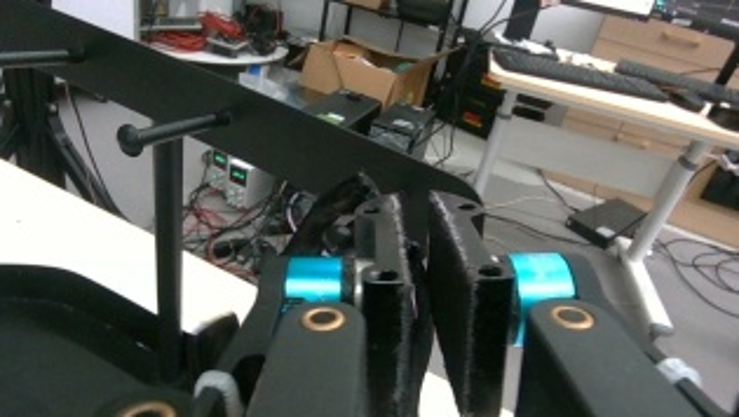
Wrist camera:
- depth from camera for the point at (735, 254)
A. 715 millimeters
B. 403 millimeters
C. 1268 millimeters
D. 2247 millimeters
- D.
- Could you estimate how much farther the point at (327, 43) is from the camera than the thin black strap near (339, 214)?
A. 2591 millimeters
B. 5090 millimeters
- A.
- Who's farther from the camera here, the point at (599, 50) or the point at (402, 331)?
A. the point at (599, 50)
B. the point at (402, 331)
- A.
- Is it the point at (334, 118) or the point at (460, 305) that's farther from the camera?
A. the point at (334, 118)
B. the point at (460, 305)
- A.
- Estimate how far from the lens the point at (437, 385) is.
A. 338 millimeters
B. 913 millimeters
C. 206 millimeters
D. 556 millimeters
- A.
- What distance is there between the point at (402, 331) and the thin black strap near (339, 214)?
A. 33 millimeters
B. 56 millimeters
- B.
